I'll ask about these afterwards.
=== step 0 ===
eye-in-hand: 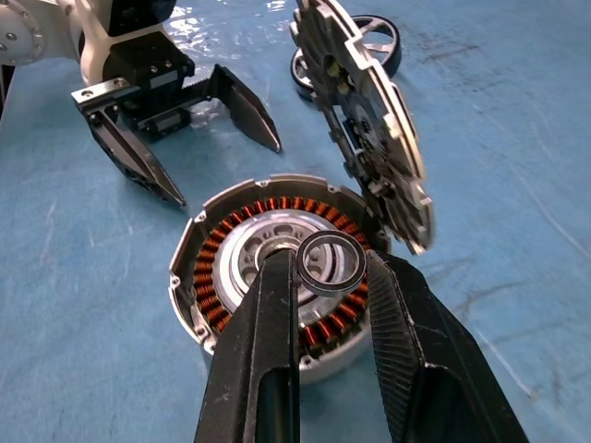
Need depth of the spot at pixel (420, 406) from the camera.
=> 6.4 centimetres.
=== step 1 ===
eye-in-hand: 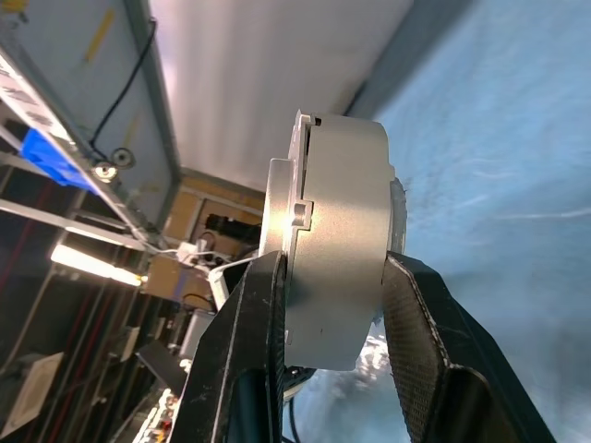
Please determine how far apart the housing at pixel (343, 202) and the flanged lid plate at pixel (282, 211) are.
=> 1.8 centimetres.
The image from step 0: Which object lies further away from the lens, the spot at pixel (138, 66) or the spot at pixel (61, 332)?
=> The spot at pixel (138, 66).
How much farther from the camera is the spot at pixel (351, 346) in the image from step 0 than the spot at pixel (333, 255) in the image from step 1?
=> 3.6 centimetres.
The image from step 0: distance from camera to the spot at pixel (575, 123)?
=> 23.1 centimetres.
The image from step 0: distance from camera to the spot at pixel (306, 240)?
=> 10.8 centimetres.
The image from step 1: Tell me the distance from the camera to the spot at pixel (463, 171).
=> 25.7 centimetres.
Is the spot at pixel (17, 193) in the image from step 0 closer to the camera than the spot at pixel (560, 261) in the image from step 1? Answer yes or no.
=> No.
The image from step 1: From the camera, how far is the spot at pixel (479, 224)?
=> 22.1 centimetres.
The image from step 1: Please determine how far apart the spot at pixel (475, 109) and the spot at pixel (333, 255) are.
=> 23.5 centimetres.
